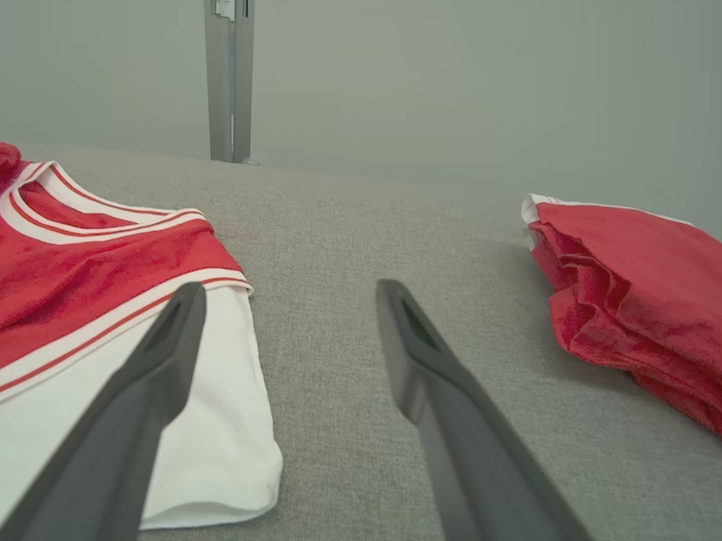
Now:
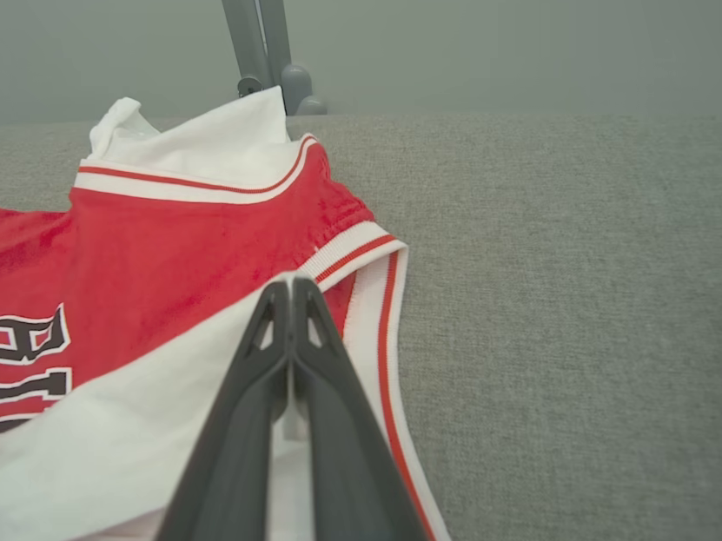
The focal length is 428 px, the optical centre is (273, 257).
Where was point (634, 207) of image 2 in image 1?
[445, 208]
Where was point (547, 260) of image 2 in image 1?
[400, 220]
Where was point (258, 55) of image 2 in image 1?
[225, 142]
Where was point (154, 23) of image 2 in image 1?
[153, 106]
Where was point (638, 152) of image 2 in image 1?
[451, 191]
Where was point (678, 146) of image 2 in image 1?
[472, 192]
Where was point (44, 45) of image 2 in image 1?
[59, 105]
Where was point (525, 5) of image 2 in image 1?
[404, 138]
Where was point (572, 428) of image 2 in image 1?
[406, 271]
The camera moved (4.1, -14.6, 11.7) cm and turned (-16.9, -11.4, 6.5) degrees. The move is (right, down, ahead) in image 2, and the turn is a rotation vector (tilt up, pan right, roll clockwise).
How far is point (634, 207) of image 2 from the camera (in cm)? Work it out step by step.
Same point in image 1: (445, 208)
Lens distortion: too large to triangulate
Depth ≈ 19.9 cm
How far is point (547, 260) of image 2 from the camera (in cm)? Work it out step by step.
Same point in image 1: (400, 220)
Lens distortion: small
With the camera's turn undone = (400, 220) rotated by (16.9, 11.4, -6.5) degrees = (502, 53)
Shift in y = 53 - 260 = -207 px
Pixels from centre = 53 - 257 = -204 px
Depth = (focal length * move down - pixels from centre * move ahead) / shift = (428 * (-14.6) - (-204) * 11.7) / (-207) = (-6248.8 - (-2386.8)) / (-207) = -3862 / (-207) = 18.7 cm
